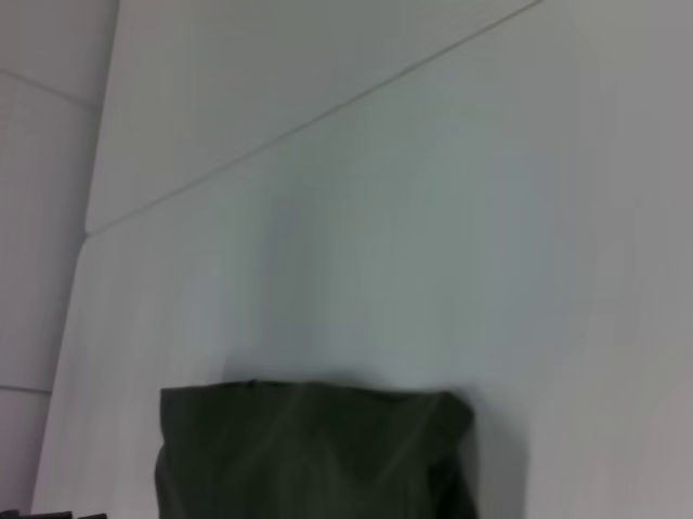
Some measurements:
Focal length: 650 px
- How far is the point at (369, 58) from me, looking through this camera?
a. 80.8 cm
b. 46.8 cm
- b
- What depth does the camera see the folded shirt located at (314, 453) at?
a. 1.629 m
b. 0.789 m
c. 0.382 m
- c
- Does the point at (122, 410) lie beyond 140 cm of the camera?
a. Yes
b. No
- b
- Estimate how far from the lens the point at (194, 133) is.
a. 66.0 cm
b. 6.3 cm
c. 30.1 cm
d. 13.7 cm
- a
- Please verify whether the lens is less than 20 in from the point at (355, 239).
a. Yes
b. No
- a
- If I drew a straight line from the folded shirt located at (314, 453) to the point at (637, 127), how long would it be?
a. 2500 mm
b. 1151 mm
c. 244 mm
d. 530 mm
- c
